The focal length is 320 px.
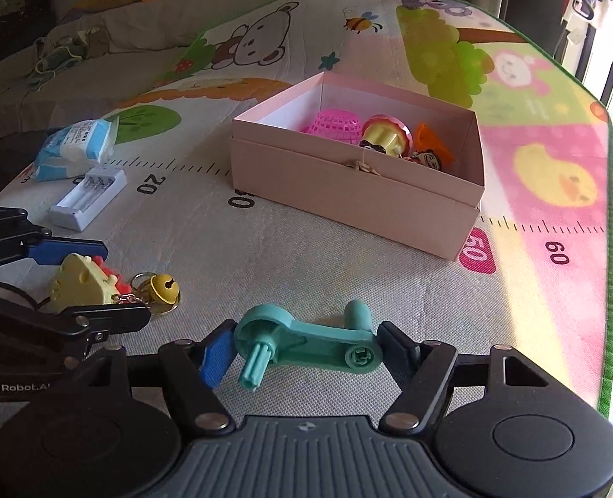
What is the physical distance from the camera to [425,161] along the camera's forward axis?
284 mm

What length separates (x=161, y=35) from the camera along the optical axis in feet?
3.889

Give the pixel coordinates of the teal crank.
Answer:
(307, 343)

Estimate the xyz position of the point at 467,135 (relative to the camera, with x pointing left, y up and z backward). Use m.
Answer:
(-0.186, 0.131, -0.322)

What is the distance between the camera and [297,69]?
58.8 centimetres

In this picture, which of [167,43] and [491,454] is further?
[167,43]

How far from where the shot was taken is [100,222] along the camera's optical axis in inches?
9.55

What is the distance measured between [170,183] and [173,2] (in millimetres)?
1423

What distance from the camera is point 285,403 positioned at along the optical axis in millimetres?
153

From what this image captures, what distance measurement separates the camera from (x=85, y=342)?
11.2cm

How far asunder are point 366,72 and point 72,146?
0.479 metres

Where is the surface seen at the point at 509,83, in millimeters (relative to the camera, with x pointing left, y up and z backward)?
(-326, 266, -392)

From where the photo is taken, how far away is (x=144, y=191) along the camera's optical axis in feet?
0.900

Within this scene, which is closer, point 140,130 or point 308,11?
point 140,130

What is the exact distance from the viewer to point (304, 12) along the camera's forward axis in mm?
597

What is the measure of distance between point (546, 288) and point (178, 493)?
283 mm

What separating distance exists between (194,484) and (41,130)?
4.842 ft

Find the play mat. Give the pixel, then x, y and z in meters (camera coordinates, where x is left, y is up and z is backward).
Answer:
[303, 252], at (0.002, -0.003, -0.231)

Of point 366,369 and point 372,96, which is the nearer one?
point 366,369
